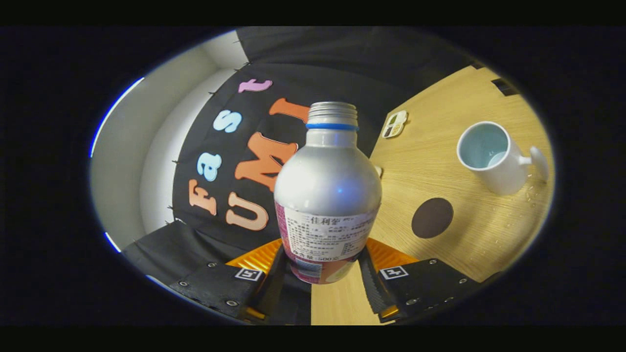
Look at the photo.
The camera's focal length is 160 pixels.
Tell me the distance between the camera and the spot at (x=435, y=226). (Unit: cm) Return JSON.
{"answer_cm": 17.8}
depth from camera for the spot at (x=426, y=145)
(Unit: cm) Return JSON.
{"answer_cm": 26.1}
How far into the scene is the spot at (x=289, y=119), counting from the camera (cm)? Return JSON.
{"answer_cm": 66.0}
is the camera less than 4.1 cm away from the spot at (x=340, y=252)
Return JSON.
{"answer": false}
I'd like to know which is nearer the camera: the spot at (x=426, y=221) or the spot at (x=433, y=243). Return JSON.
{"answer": "spot at (x=433, y=243)"}
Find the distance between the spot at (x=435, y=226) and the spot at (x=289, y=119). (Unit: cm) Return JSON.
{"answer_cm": 69.1}
